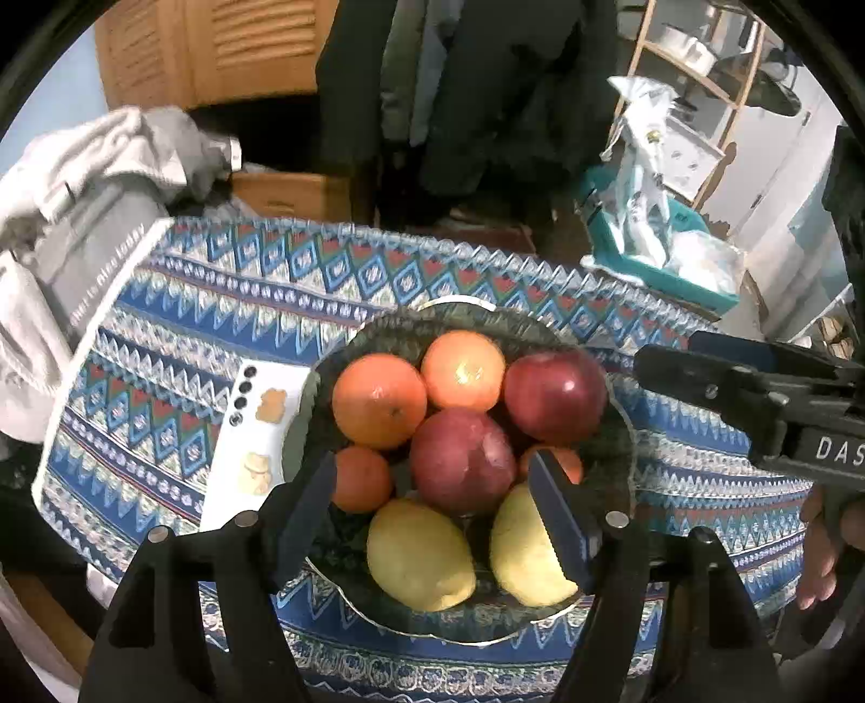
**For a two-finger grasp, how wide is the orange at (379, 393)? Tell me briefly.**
Something like 6.1cm.

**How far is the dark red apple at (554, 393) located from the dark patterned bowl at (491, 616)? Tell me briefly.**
My estimate is 16.7cm.

